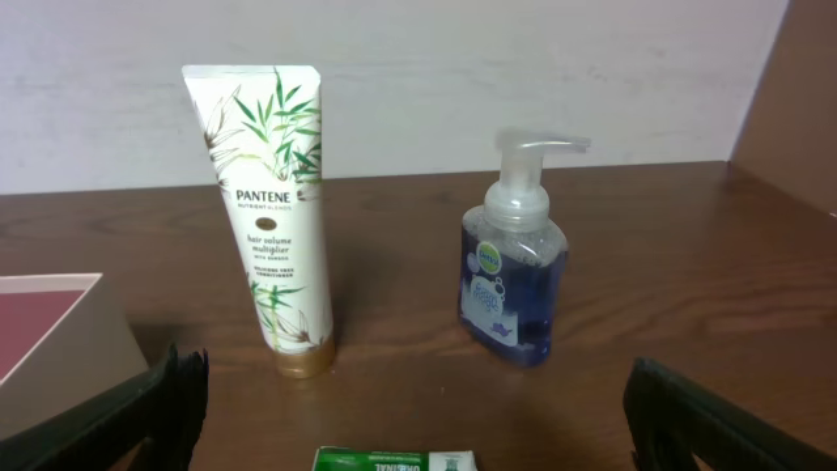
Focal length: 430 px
Operator: Shifting the gripper to the camera's left: is that moving closer to the bottle seen at (513,240)?
Robot: no
Operator: Cropping slivers off the image's upper edge, which object is lost sooner, the bottle seen at (513,240) or the Pantene tube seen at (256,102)?
Robot: the Pantene tube
Operator: If a tool sweeps the bottle seen at (513,240) leftward in the camera image, does the bottle seen at (513,240) get closer to the Pantene tube?
Robot: yes
Operator: Hooking the Pantene tube and towing it rightward across the picture would take it which way, toward the centre or away from the centre?
Robot: toward the centre
